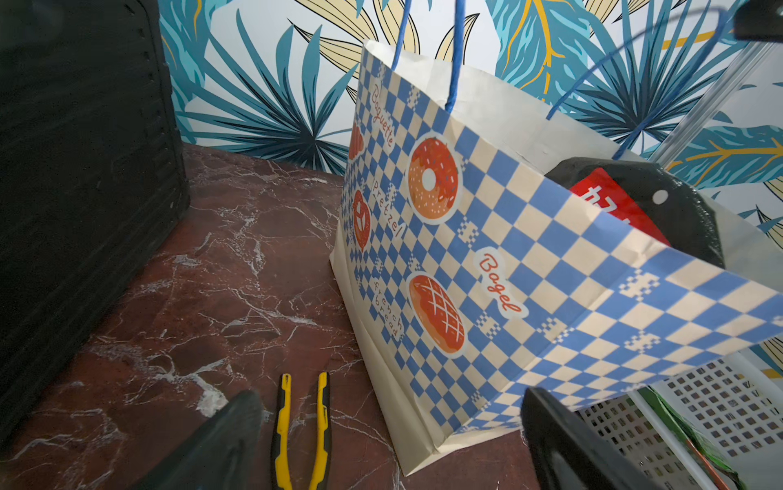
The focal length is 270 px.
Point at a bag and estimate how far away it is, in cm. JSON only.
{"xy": [504, 290], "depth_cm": 13.4}
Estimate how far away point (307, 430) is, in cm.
26.3
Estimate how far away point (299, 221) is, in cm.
47.4
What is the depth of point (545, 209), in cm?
11.2
